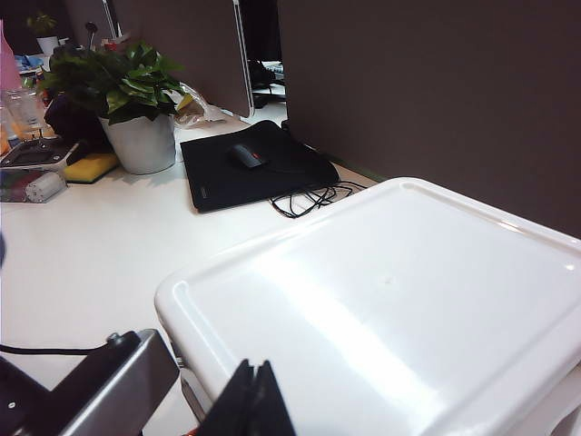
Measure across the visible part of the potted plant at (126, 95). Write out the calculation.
Actual size ≈ 18.4 cm
Opposite edges: (102, 121), (165, 57)
Size in pixels = √((165 - 102)² + (121 - 57)²) = 90 px
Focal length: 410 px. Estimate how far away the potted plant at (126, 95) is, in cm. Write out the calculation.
Distance = focal length × actual size / size in pixels = 410 × 18.4 / 90 = 83.8 cm
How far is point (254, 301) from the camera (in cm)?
16.9
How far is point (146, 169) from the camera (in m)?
0.938
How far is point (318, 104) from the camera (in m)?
0.863
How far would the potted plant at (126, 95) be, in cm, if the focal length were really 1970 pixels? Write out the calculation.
Distance = focal length × actual size / size in pixels = 1970 × 18.4 / 90 = 402.8 cm
